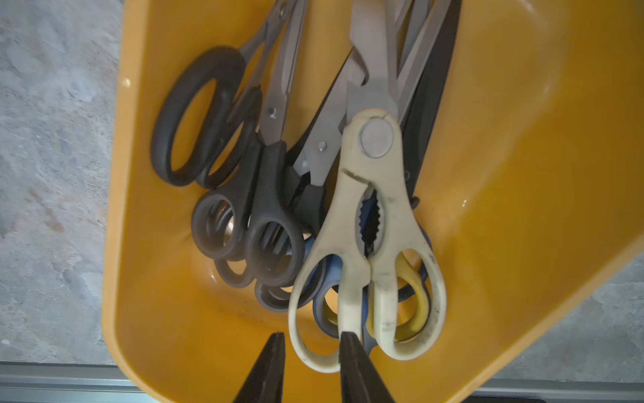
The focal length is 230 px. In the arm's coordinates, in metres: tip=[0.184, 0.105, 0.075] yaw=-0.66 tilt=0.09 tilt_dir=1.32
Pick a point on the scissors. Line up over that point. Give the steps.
Scissors: pixel (370, 167)
Going straight down, the gripper lands at: (318, 296)
Offset right in the picture ≈ 0.020 m
Offset up in the picture ≈ 0.064 m
Picture right, in the arm's axes = (cos(yaw), sin(yaw)) = (cos(-0.66), sin(-0.66)) = (0.790, -0.613)
Picture up, in the arm's axes = (-sin(yaw), cos(yaw)) = (0.613, 0.790)
Move = offset right * picture right + offset up * picture up = 0.020 * (0.790, -0.613) + 0.064 * (0.613, 0.790) = (0.055, 0.038) m
Goal = tip + move = (0.184, 0.105) + (0.055, 0.038) = (0.239, 0.143) m
Length of the move = sqrt(0.055^2 + 0.038^2) = 0.067 m
Lined up to begin with (within 0.02 m)? 0.067 >= 0.02, so no
